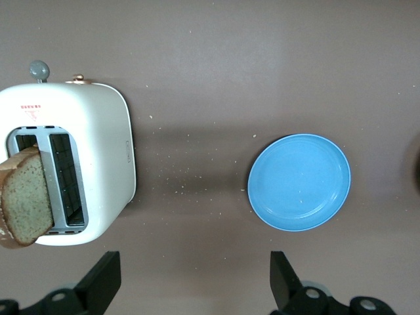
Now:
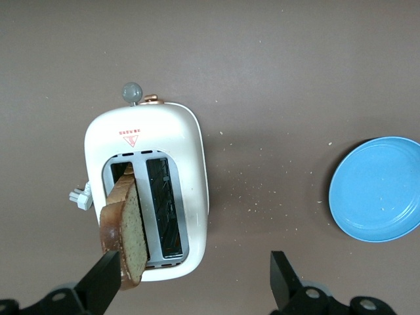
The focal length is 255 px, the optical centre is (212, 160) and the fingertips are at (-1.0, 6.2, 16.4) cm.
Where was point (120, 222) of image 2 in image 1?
[2, 186]
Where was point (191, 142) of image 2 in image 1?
[93, 122]
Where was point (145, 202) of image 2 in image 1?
[49, 173]
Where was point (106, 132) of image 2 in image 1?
[8, 104]
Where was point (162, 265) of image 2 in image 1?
[65, 232]
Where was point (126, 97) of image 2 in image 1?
[33, 74]
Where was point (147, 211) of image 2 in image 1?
[51, 181]
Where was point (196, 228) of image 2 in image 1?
[96, 200]
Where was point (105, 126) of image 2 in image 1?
[8, 99]
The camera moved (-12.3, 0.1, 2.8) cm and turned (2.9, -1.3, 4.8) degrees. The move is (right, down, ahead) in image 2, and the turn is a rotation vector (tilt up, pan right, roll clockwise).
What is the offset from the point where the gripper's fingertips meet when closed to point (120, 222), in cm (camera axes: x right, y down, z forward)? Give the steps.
Match in image 1: (2, 186)
Lens distortion: small
Without the rotation = (2, 186) rotated by (-2.9, 1.3, -4.8) degrees = (13, 216)
Shift in x = 13 − 120 = -107 px
Pixels from centre = 13 − 212 = -199 px
Depth = (focal length × move right − pixels from centre × move ahead) / shift = (255 × (-12.3) − (-199) × 2.8) / (-107) = (-3136.5 − (-557.2)) / (-107) = -2579.3 / (-107) = 24.1 cm
Right of the camera = (x − centre x) × depth / focal length = (120 − 212) × 24.1 / 255 = -8.7 cm
Down from the camera = (y − centre y) × depth / focal length = (222 − 160) × 24.1 / 255 = 5.9 cm
Offset = (right, down, depth) − fingertips = (-8.7, 5.9, 24.1) − (-1.0, 6.2, 16.4) = (-7.7, -0.3, 7.7) cm
Would closing now pinch that exact spot? no
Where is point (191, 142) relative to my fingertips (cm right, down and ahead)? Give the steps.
Match in image 1: (93, 122)
Lens distortion: small
Without the rotation = (93, 122) rotated by (-2.9, 1.3, -4.8) degrees = (98, 145)
Shift in x = 98 − 191 = -93 px
Pixels from centre = 98 − 212 = -114 px
Depth = (focal length × move right − pixels from centre × move ahead) / shift = (255 × (-12.3) − (-114) × 2.8) / (-93) = (-3136.5 − (-319.2)) / (-93) = -2817.3 / (-93) = 30.3 cm
Right of the camera = (x − centre x) × depth / focal length = (191 − 212) × 30.3 / 255 = -2.5 cm
Down from the camera = (y − centre y) × depth / focal length = (142 − 160) × 30.3 / 255 = -2.1 cm
Offset = (right, down, depth) − fingertips = (-2.5, -2.1, 30.3) − (-1.0, 6.2, 16.4) = (-1.5, -8.3, 13.9) cm
Would closing now pinch that exact spot? no
